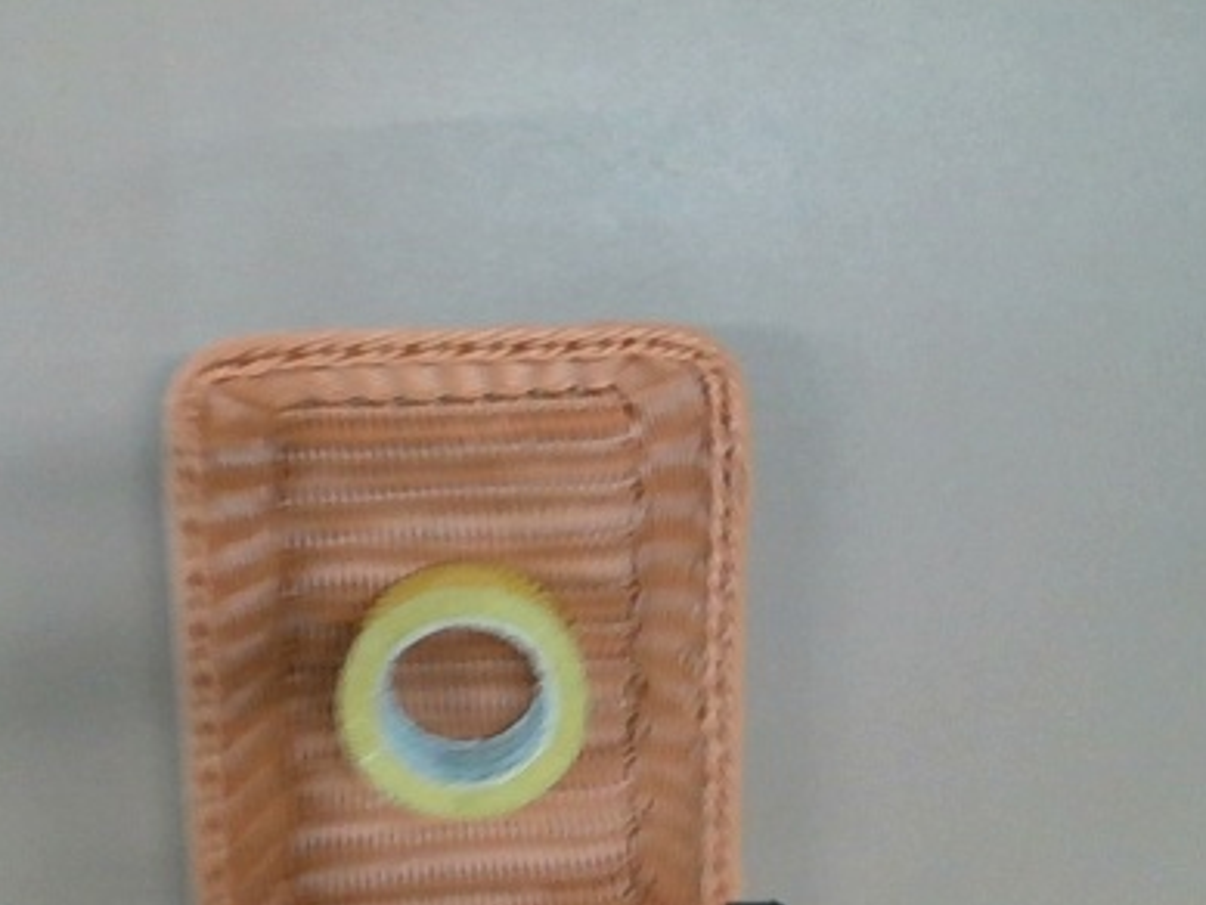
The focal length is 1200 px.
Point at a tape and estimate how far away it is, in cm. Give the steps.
Pixel: (447, 779)
Edge pixels: (461, 565), (461, 816)
Span in the image = 816 − 565 = 251 px
True span ≈ 11.8 cm
Distance = focal length × true span / span in the image = 1200 × 11.8 / 251 = 56.4 cm
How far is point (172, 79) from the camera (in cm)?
54.0
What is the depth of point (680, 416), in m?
0.531
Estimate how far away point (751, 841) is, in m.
0.600
